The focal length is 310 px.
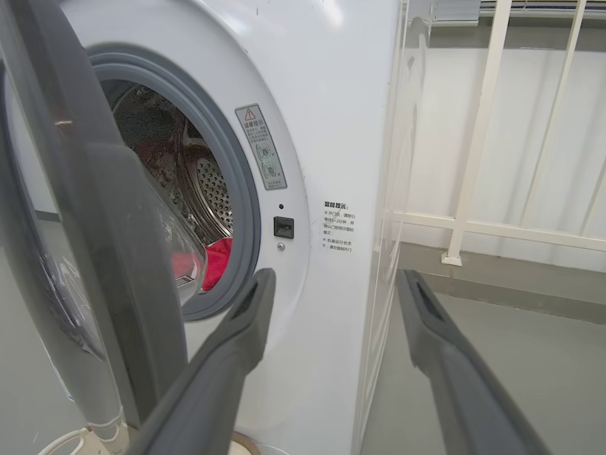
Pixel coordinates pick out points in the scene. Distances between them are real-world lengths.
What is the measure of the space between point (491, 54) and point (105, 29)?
1043 millimetres

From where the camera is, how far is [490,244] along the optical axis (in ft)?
3.915

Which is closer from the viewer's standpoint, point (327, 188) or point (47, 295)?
point (327, 188)

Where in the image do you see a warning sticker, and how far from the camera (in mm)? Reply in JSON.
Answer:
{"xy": [262, 149], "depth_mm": 310}

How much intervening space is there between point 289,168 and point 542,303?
3.505 ft

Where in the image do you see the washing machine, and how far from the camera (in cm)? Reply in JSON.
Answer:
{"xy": [332, 126], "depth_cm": 26.0}

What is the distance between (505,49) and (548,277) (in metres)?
0.801

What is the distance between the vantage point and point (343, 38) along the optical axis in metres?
0.238

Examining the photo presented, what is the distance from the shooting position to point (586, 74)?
911 mm

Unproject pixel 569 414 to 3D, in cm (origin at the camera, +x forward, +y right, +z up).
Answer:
(58.7, 58.4, -41.0)

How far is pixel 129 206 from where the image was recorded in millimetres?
159

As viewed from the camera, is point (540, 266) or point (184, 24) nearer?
point (184, 24)

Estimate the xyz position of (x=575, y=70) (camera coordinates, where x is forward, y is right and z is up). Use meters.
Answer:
(0.921, 0.860, 0.501)

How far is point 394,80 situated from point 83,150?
8.20 inches

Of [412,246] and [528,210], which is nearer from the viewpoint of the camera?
[528,210]

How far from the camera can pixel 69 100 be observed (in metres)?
0.152

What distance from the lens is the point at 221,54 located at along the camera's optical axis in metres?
0.294

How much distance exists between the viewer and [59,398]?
2.194 feet

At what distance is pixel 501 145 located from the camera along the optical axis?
106.3 centimetres
